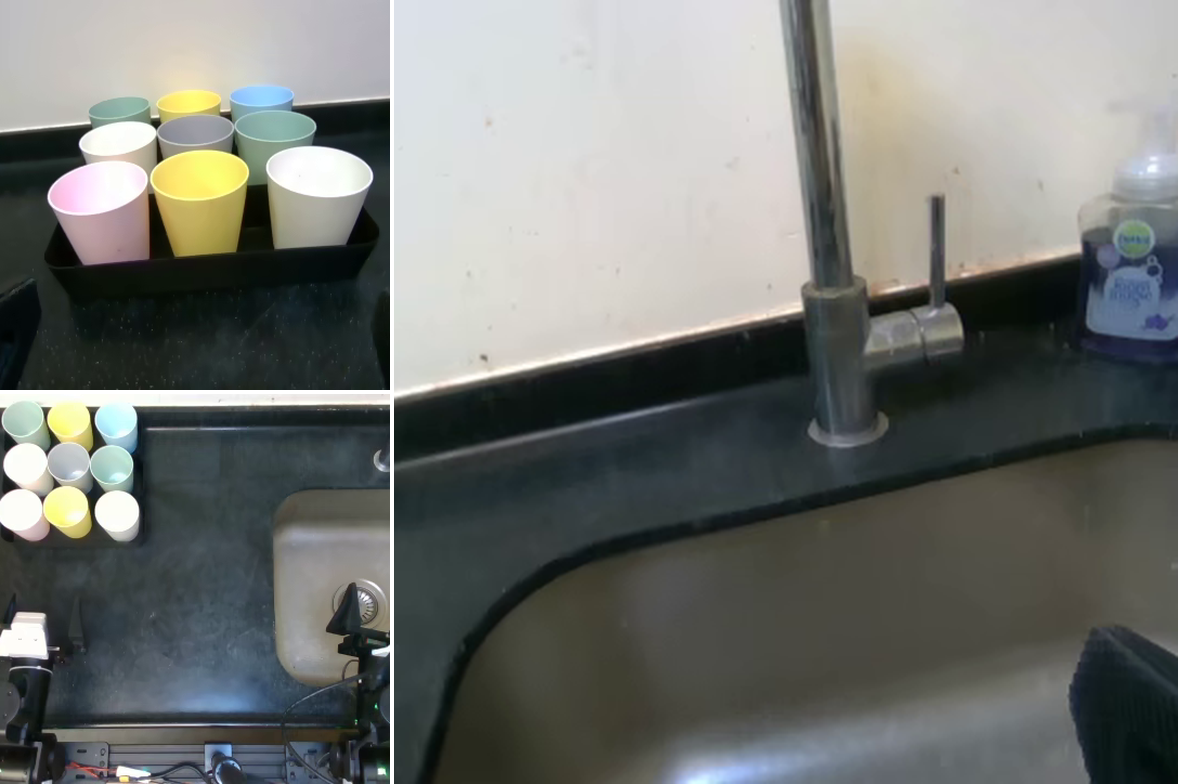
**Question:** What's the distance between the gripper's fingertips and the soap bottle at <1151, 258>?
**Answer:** 44.3 cm

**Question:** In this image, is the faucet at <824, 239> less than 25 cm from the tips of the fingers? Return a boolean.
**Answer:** false

